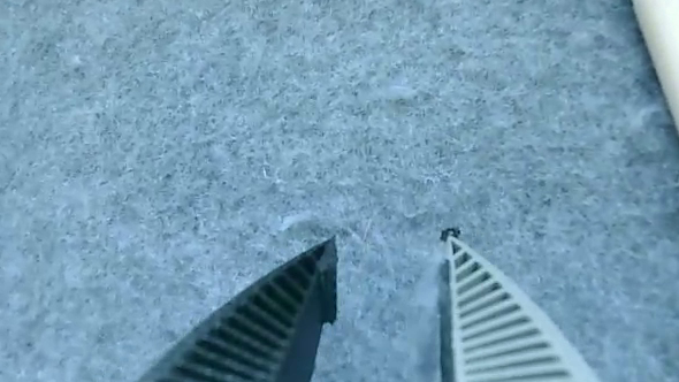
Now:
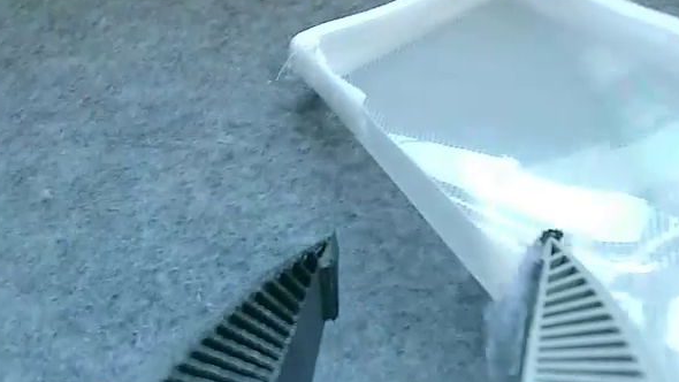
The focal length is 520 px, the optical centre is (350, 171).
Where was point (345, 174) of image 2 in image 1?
out of view
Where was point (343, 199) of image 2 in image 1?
[440, 33]
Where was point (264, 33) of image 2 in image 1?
out of view
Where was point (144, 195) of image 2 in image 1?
[184, 51]
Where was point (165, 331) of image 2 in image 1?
[227, 217]
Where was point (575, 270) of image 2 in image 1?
on the gripper
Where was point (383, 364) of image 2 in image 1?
[509, 252]
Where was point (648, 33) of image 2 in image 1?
out of view
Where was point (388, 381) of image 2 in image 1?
[517, 274]
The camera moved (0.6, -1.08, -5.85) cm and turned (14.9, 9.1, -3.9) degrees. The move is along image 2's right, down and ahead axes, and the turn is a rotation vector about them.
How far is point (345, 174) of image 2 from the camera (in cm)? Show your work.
In image 1: out of view, so can't triangulate
Estimated depth ≈ 24.0 cm
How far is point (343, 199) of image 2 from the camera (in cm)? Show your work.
In image 1: (440, 33)
Lens distortion: small
Corrected for the turn = (440, 33) rotated by (-14.9, -9.1, 3.9) degrees = (359, 176)
Disparity in y = 176 - 199 = -23 px
Pixels from centre = 176 - 171 = 5 px
Depth = (focal length · move down - pixels from centre · move ahead) / disparity = (520 · (-1.08) - 5 · (-5.85)) / (-23) = (-561.6 - (-29.25)) / (-23) = -532.35 / (-23) = 23.1 cm
